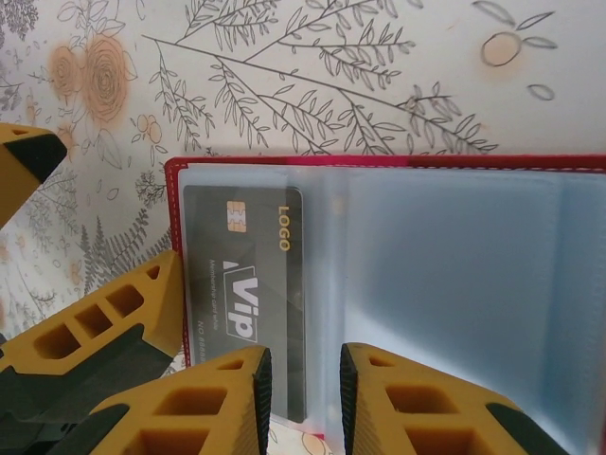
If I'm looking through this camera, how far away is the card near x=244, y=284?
approx. 139 mm
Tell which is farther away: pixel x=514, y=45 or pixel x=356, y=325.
pixel x=356, y=325
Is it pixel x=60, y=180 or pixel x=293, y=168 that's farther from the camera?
pixel x=60, y=180
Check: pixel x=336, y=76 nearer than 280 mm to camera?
yes
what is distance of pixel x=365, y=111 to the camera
approx. 114 mm
